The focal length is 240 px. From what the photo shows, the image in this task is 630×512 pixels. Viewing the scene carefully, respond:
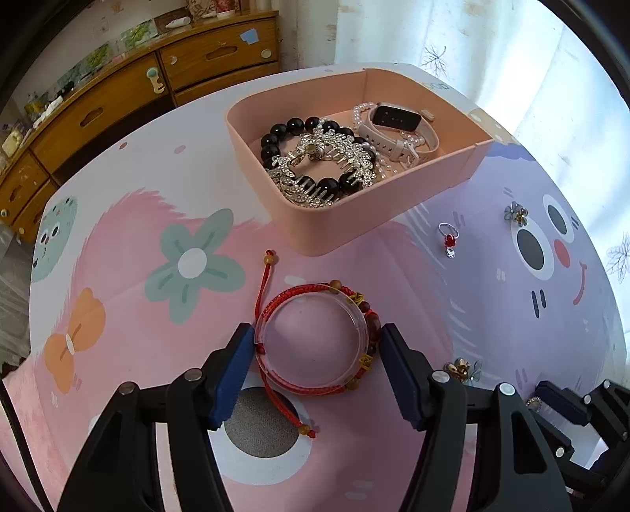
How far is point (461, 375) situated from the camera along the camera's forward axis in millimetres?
111

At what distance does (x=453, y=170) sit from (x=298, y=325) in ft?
0.483

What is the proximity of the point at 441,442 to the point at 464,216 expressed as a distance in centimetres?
16.7

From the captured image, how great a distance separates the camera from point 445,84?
0.277m

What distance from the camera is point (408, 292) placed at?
135mm

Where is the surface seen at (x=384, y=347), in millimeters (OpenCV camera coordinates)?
(33, 38, 108)

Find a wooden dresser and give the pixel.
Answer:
(138, 91)

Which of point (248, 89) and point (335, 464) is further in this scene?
point (248, 89)

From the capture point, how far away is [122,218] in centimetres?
15.6

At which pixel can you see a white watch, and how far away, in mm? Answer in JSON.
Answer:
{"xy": [393, 117], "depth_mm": 175}

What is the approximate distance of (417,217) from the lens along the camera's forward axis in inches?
6.20

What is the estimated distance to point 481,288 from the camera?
0.448 ft

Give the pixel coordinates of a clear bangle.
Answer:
(317, 340)

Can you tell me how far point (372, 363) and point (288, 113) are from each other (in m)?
0.197

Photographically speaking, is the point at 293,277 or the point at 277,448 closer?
the point at 277,448

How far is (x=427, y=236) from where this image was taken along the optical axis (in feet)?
0.496

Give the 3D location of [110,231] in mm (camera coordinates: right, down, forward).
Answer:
(-174, -30, 152)

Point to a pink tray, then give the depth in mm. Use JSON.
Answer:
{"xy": [315, 232], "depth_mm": 118}

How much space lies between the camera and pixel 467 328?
126 mm

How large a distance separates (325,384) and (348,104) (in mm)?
240

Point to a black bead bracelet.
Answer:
(275, 138)

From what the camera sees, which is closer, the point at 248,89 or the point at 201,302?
the point at 201,302
